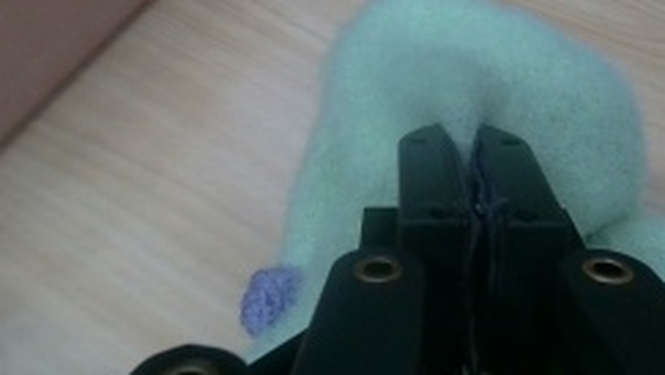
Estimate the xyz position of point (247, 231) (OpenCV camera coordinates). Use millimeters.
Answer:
(-30, 16, 224)

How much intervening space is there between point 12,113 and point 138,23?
0.218 feet

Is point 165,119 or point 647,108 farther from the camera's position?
point 165,119

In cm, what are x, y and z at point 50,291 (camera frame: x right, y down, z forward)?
(-10.0, 3.7, 22.7)

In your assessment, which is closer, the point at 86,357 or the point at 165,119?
the point at 86,357

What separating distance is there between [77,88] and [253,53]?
7.7 cm

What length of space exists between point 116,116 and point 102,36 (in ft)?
0.13

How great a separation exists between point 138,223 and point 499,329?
7.36 inches

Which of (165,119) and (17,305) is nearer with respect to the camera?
(17,305)

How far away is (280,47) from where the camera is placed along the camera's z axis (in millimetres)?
261

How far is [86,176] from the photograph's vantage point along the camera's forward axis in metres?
0.25

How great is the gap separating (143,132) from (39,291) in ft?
0.23

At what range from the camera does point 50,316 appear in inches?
8.78

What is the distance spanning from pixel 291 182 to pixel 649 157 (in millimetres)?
134

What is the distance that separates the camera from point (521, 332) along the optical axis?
71mm

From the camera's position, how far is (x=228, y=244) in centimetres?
22.3

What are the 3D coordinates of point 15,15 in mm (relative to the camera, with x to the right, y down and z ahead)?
(-117, -64, 230)

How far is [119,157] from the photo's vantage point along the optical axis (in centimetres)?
24.9

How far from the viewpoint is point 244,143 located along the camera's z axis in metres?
0.24

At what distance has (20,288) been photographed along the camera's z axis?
0.754 feet

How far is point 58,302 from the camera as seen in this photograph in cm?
22.5
